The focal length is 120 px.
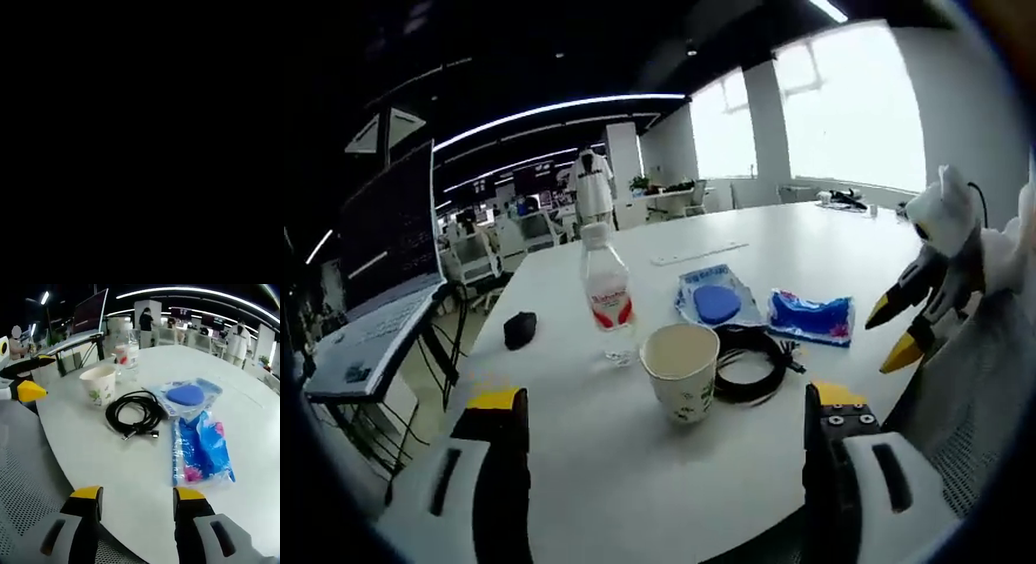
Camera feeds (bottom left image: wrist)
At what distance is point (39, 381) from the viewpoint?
3.623ft

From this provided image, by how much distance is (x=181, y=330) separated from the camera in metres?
2.440

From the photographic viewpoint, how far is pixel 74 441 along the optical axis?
0.673ft

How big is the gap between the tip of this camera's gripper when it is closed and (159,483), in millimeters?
43

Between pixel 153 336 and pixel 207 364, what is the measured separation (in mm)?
3022

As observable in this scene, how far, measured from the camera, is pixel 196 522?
5.1 centimetres

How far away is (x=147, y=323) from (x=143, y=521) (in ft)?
12.058

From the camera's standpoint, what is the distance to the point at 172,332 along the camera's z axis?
83.33 inches

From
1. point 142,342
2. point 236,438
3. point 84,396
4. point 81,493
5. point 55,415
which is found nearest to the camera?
point 81,493

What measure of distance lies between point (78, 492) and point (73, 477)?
3.96 inches

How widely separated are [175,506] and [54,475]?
0.624 ft

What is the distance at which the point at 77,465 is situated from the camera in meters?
0.172

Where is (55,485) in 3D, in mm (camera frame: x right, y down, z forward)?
(-134, 97, 145)

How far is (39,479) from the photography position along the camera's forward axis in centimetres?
14.3

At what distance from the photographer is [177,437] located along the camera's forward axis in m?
0.206

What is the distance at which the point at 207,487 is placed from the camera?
146 millimetres

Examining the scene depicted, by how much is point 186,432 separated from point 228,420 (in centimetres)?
14.1

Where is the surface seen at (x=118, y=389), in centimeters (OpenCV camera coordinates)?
(-5.9, -9.6, 32.6)

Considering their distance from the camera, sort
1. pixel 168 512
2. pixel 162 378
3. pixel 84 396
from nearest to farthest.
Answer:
pixel 168 512 → pixel 84 396 → pixel 162 378

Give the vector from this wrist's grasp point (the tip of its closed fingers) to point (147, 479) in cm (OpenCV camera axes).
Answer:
(0.4, 1.7, 3.5)

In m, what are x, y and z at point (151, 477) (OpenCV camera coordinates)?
(0.017, 0.076, 0.162)

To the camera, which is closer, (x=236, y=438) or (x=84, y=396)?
(x=236, y=438)

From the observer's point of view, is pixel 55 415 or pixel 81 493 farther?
pixel 55 415

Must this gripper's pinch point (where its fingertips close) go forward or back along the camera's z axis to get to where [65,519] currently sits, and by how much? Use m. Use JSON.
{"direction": "back", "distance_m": 0.081}

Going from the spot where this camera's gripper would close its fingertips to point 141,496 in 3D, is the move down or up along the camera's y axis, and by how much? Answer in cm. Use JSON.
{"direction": "down", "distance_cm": 3.4}

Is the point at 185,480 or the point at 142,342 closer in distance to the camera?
the point at 185,480

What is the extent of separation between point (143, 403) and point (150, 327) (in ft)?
11.209
